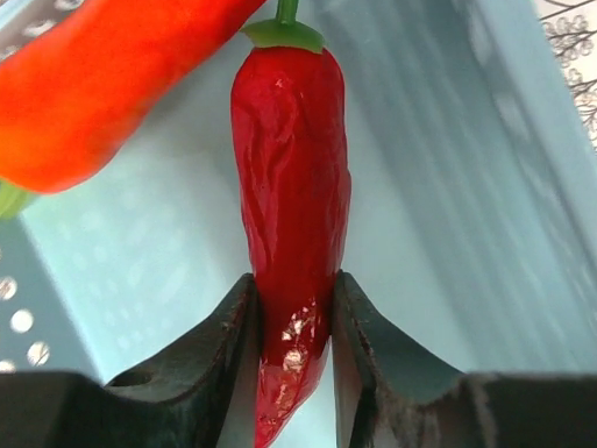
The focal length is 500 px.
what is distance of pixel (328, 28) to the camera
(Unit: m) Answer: It's about 0.152 metres away.
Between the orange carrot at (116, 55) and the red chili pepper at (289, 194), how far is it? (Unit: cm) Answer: Close to 5.0 centimetres.
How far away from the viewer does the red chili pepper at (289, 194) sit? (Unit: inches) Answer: I'd estimate 4.4 inches.
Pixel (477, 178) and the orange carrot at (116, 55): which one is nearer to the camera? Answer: Closer: the orange carrot at (116, 55)
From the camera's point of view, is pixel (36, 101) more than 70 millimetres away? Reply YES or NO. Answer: YES
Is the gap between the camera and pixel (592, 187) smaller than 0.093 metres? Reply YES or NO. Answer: NO
